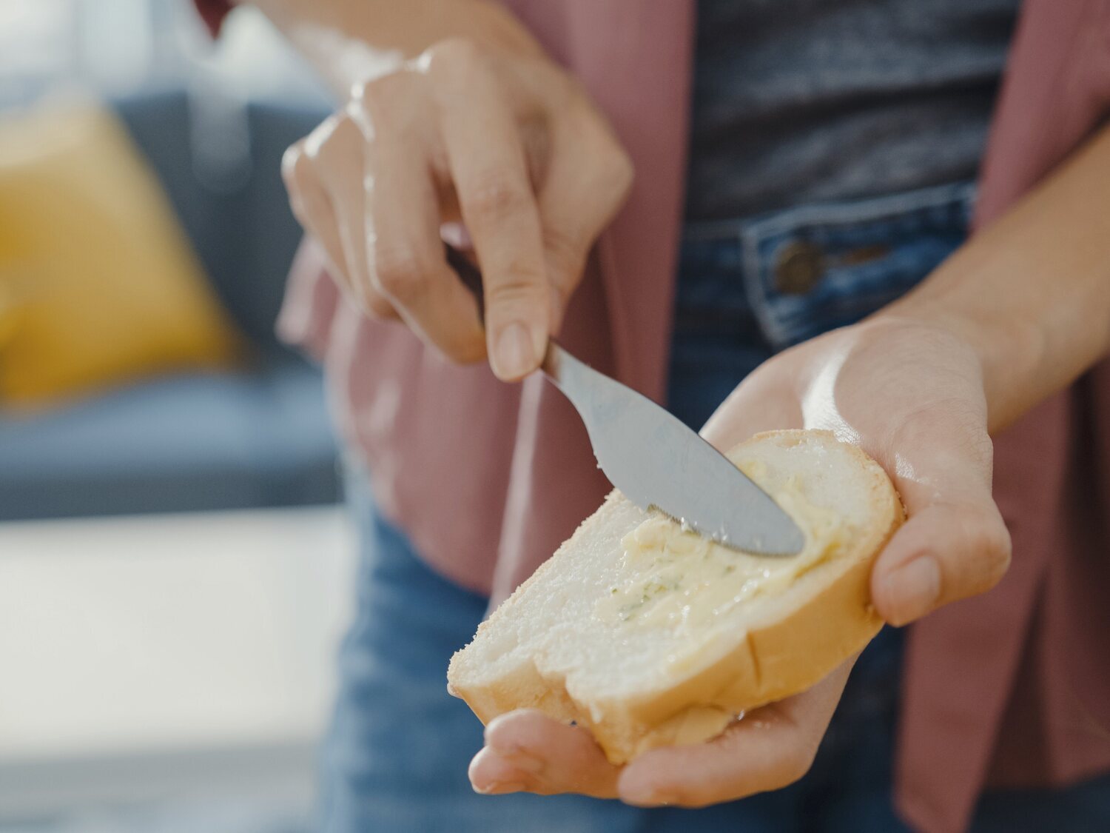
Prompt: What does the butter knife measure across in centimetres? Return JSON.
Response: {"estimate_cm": 2.2}

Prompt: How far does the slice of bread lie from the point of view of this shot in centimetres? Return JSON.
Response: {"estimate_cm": 37.4}

